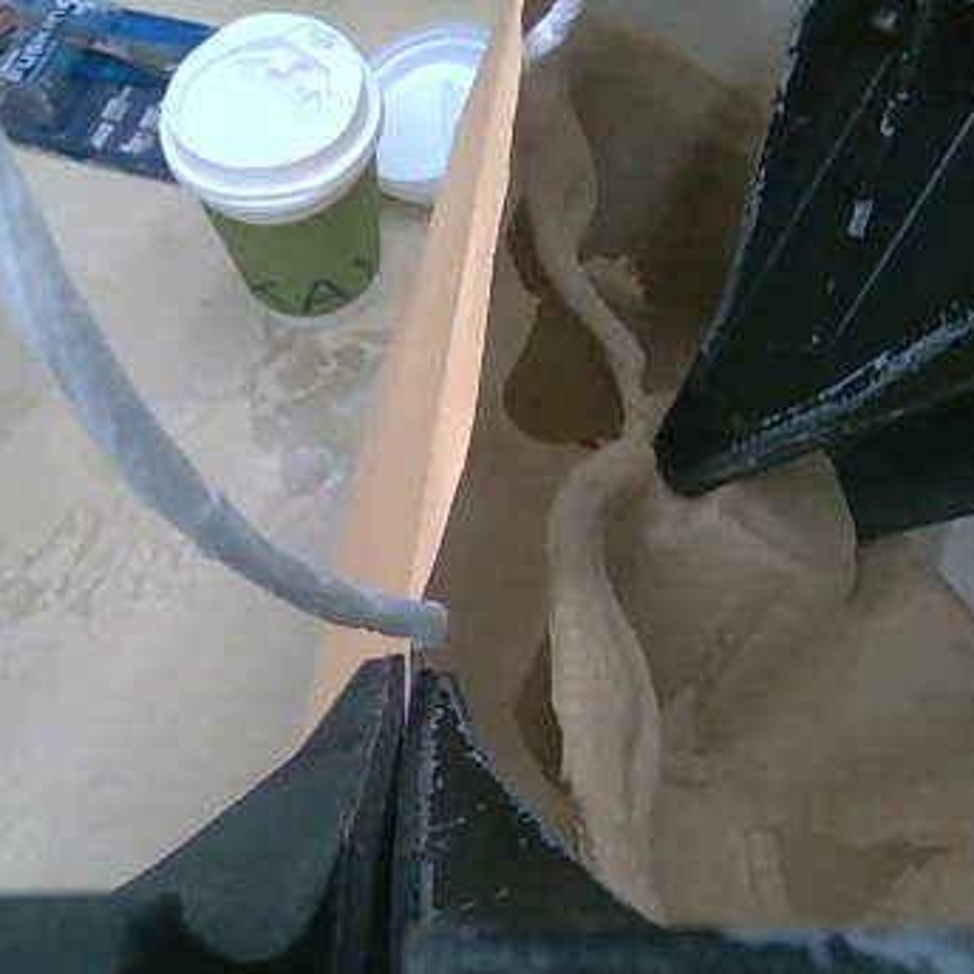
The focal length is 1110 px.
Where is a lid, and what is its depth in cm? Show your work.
Position in the image: (270, 114)
Edge pixels: (162, 117), (380, 117)
Apparent size = 380 - 162 = 218 px
Real size ~ 8.4 cm
Distance = focal length * real size / apparent size = 1110 * 8.4 / 218 = 42.8 cm
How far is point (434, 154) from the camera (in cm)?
52.9
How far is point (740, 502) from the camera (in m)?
0.18
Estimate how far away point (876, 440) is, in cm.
18.5
